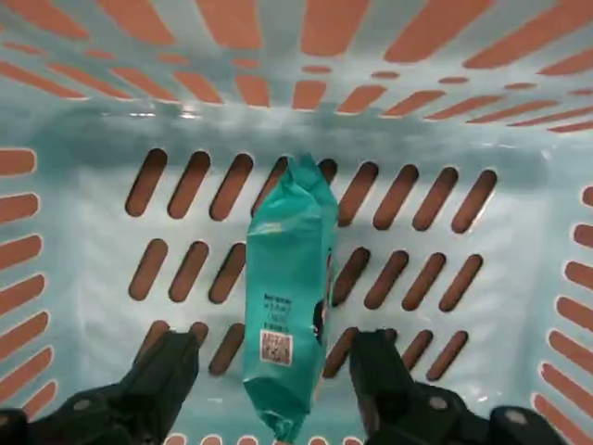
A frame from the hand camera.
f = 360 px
When point (526, 235) and point (38, 139) are compared by camera distance, the farther is point (526, 235).
The basket at (84, 111) and the chips packet at (288, 307) sit about 13 cm from each other.
Of the two, the basket at (84, 111) and point (491, 88), the farther is the basket at (84, 111).
From the viewpoint of this photo, the chips packet at (288, 307) is 15 cm away.
